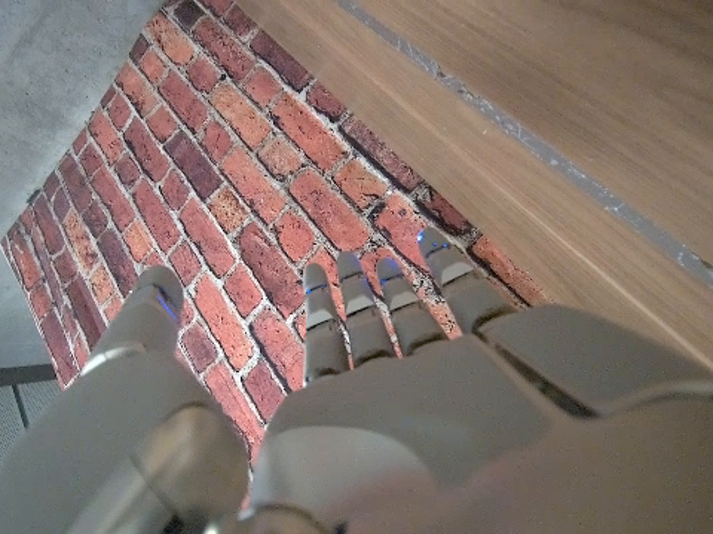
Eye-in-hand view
nearer item, point x=538, y=30 vs point x=275, y=103: Point x=538, y=30.
z offset point x=190, y=217 from point x=663, y=304: 36.0 cm.
Distance (point x=275, y=103, point x=425, y=144): 35.7 cm.
